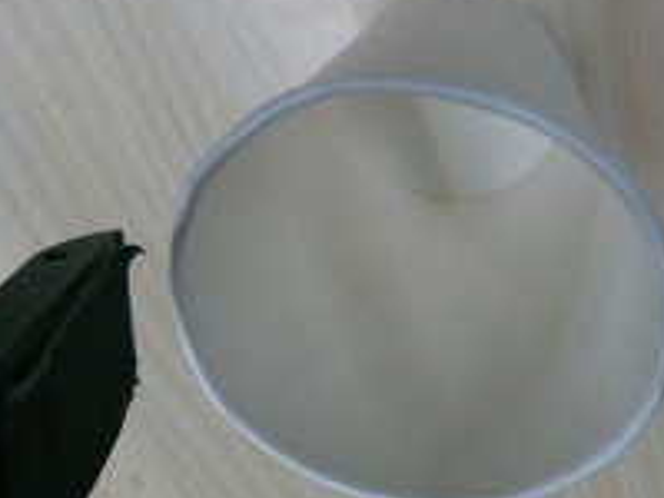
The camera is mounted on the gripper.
**Question:** How far away does the point at (x=154, y=247) sit from the point where this was shot?
**Answer:** 0.223 meters

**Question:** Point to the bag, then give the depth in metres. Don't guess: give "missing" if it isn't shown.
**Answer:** missing

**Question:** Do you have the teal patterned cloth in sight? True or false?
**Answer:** False

